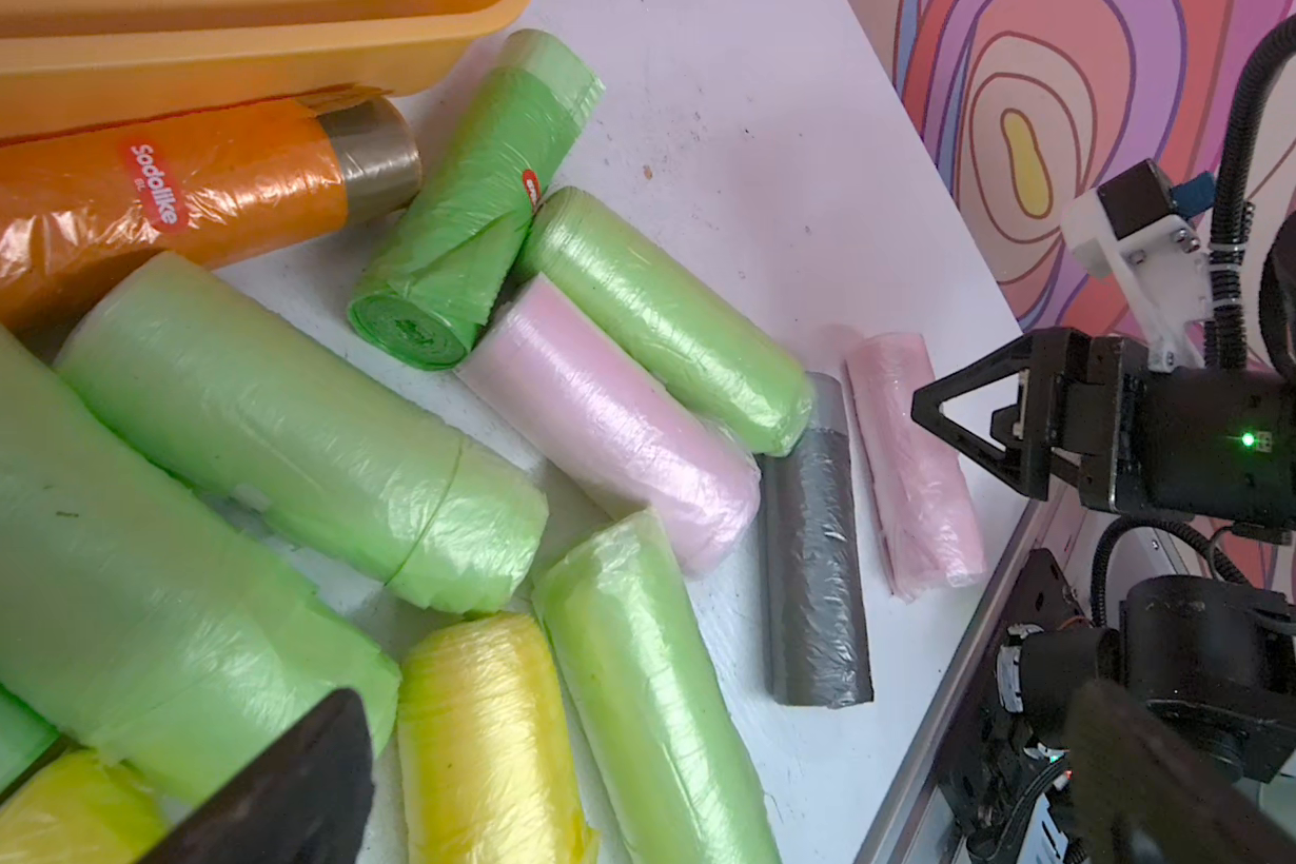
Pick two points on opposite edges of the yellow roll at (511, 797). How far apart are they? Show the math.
True size ~ 5.0 cm
Edges: (405, 809), (578, 791)
Apparent size = sqrt((578 - 405)**2 + (809 - 791)**2) = 174 px
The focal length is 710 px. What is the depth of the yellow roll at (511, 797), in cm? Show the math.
Depth = focal length * true size / apparent size = 710 * 5.0 / 174 = 20.4 cm
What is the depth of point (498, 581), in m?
0.225
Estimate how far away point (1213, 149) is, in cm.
53.8
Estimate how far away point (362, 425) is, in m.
0.210
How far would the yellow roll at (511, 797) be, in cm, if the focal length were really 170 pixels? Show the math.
Depth = focal length * true size / apparent size = 170 * 5.0 / 174 = 4.9 cm
